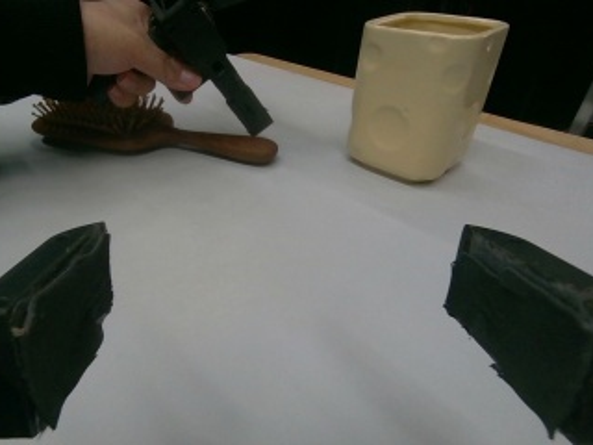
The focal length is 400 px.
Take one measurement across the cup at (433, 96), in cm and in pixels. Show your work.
Real size ≈ 9.6 cm
Edges: (355, 82), (483, 106)
Size in pixels = sqrt((483 - 355)^2 + (106 - 82)^2) = 130 px
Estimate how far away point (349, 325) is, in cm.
20.5
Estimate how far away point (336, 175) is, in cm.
33.3
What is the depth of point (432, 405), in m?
0.17
